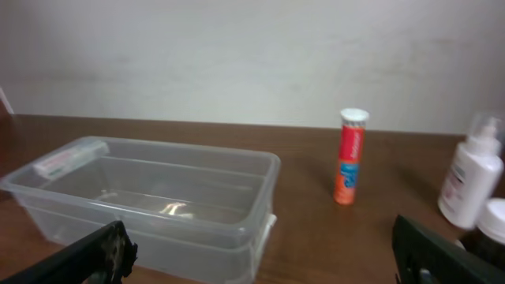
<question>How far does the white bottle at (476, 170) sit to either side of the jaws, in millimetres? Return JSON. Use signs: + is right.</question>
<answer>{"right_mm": 250}</answer>
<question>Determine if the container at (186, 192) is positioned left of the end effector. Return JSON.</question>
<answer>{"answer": true}</answer>
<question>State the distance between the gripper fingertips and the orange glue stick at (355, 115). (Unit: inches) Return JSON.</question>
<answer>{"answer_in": 10.4}</answer>
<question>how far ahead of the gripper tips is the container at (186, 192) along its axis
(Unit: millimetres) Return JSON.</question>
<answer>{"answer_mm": 244}</answer>
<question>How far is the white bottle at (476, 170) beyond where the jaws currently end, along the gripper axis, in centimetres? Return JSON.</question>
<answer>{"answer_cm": 17.3}</answer>
